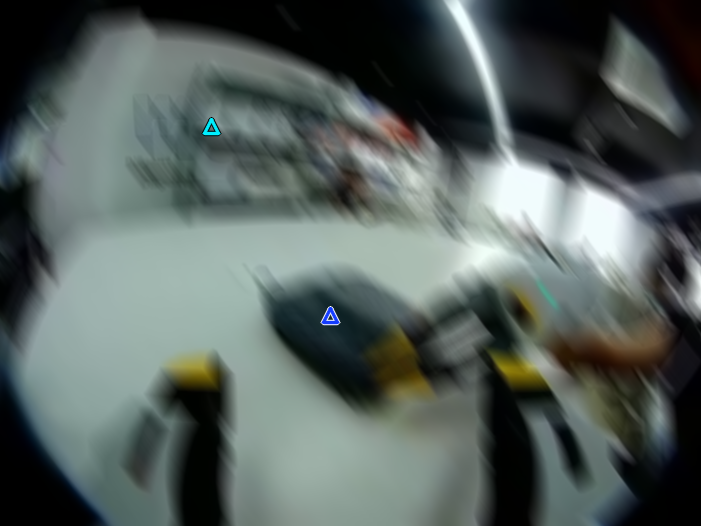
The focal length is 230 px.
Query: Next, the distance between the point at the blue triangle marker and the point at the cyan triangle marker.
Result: Roughly 7.1 feet
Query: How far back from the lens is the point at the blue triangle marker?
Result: Roughly 0.8 feet
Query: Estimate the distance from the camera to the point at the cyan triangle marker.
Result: Roughly 4.9 feet
